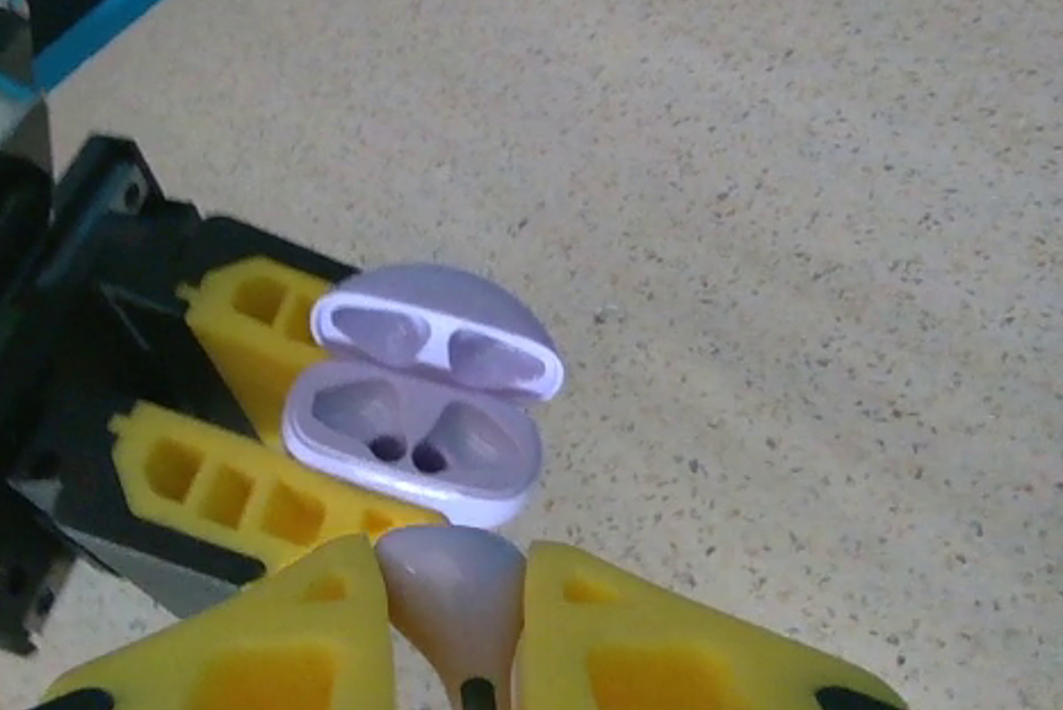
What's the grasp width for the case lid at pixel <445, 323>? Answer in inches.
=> The width across the case lid at pixel <445, 323> works out to 0.8 inches.
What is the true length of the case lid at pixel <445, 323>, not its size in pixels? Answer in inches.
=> The actual length of the case lid at pixel <445, 323> is close to 1.7 inches.
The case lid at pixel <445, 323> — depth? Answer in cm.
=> The case lid at pixel <445, 323> appears at a camera distance of 16.0 centimeters.
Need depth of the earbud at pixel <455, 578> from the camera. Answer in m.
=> The estimated depth of the earbud at pixel <455, 578> from the camera is 0.085 meters.
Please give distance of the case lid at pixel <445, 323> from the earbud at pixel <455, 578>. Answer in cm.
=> The case lid at pixel <445, 323> and the earbud at pixel <455, 578> are 7.8 centimeters apart.
